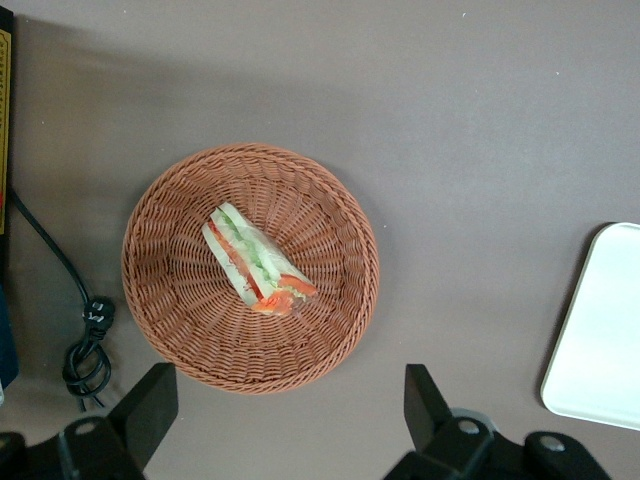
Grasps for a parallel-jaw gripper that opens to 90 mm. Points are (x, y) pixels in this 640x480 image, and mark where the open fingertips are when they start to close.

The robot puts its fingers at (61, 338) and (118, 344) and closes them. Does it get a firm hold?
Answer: Yes

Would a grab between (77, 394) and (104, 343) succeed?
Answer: No

